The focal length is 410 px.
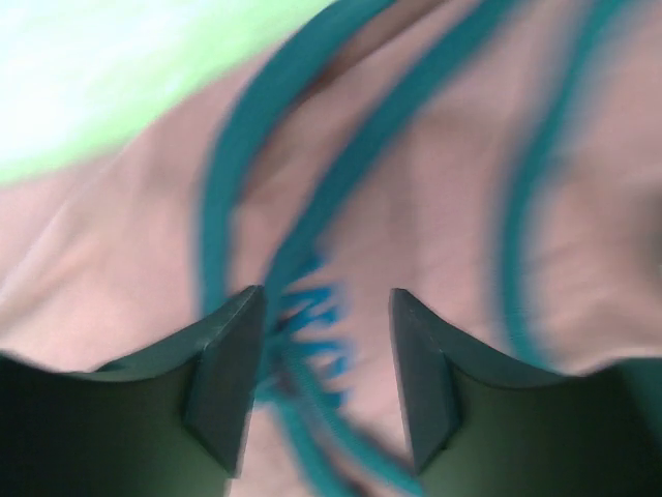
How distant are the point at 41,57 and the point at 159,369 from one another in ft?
0.57

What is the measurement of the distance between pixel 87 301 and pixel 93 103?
0.10 metres

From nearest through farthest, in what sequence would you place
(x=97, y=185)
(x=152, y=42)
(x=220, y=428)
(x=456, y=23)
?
(x=220, y=428) → (x=456, y=23) → (x=152, y=42) → (x=97, y=185)

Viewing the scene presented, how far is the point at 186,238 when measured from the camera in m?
0.18

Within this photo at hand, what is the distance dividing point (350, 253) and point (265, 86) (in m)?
0.08

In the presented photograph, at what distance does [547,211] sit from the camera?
0.15 metres

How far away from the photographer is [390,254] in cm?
17.1

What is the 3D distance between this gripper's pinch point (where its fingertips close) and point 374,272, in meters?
0.03

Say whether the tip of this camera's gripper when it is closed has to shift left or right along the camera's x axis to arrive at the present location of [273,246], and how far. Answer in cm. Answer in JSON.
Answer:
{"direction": "left", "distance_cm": 2.3}

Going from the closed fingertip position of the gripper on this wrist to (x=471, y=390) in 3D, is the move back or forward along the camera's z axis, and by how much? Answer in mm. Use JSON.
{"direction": "back", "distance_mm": 82}

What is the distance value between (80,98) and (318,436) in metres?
0.19

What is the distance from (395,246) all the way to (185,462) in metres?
0.12

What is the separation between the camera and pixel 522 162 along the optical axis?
0.15 m

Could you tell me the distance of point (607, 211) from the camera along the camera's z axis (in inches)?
5.96

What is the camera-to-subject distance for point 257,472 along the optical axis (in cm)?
21.7

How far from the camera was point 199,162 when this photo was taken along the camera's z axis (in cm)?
17.3

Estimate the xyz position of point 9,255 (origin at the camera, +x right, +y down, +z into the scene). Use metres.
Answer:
(-0.167, 0.004, 0.207)

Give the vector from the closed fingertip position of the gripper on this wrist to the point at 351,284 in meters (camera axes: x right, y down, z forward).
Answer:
(0.011, -0.002, 0.028)

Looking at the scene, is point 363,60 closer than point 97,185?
Yes

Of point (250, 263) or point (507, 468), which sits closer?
point (507, 468)

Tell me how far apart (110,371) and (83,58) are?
0.16 meters

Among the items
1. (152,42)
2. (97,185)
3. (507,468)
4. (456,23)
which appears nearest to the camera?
(507,468)

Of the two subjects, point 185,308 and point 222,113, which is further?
point 185,308

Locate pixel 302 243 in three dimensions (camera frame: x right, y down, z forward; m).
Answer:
(-0.013, -0.002, 0.175)

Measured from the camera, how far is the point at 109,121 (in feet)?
0.58

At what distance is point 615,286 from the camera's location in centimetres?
15.8

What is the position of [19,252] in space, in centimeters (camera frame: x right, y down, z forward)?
(-16.1, 0.2, 20.6)
